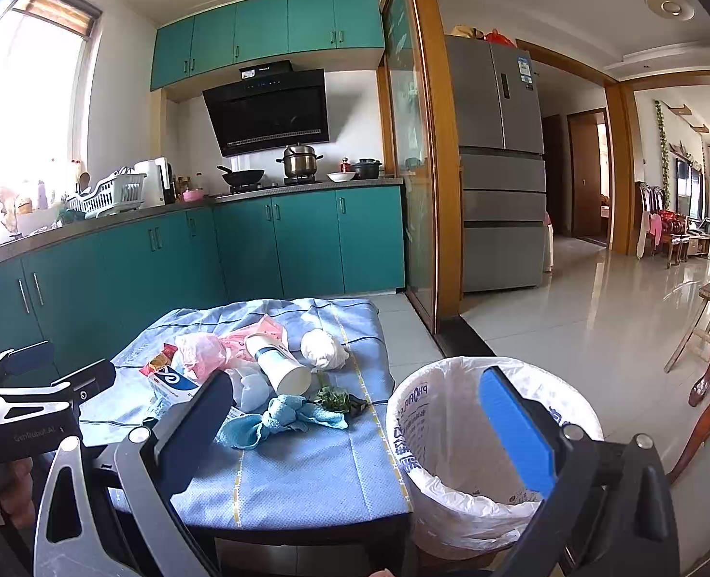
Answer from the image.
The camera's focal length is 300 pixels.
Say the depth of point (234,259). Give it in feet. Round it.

Looks like 6 feet.

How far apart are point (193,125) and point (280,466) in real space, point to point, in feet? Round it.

Looks like 9 feet.

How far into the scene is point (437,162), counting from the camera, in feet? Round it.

Depth: 4 feet.

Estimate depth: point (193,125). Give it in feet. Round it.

Approximately 7 feet.

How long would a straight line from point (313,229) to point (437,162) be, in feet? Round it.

About 3 feet.

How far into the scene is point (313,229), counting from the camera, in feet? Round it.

Around 6 feet.

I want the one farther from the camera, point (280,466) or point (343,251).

The more distant is point (343,251).

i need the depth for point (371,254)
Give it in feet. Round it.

It's 6 feet away.

